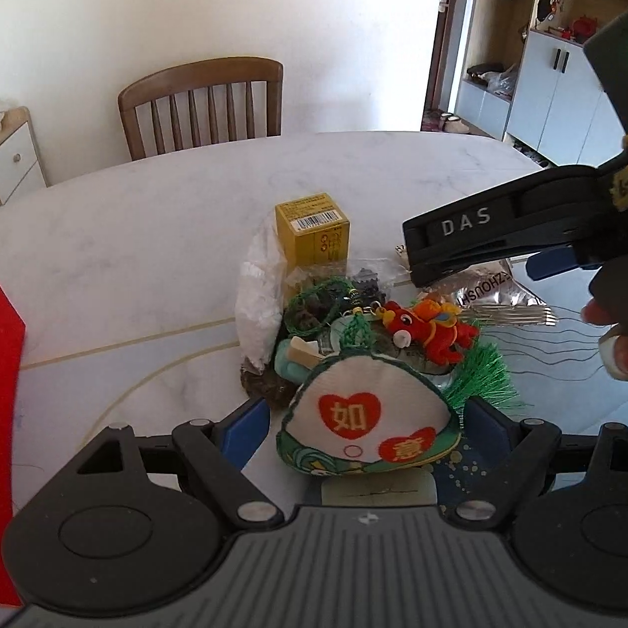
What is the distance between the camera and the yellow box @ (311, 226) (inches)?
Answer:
7.2 inches or so.
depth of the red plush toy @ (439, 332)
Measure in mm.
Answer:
186 millimeters, roughly.
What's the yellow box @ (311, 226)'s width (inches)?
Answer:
About 1.5 inches across.
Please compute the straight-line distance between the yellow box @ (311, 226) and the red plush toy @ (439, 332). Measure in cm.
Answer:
Somewhere around 8.3 centimeters.
